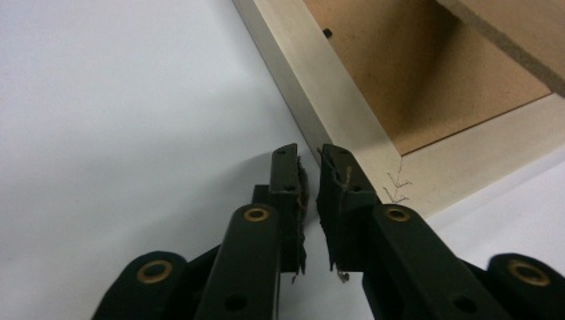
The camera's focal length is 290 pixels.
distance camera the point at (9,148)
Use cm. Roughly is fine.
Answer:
The camera sees the point at (9,148) at a depth of 10 centimetres.
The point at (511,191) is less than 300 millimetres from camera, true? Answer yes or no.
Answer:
yes
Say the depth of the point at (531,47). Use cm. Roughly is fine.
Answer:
The point at (531,47) appears at a camera distance of 6 centimetres.
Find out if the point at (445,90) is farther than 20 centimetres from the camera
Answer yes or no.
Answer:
no
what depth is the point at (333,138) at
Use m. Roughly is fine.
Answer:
The distance from the camera to the point at (333,138) is 0.10 metres.
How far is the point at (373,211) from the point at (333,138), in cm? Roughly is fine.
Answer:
The distance separating the point at (373,211) and the point at (333,138) is roughly 3 centimetres.
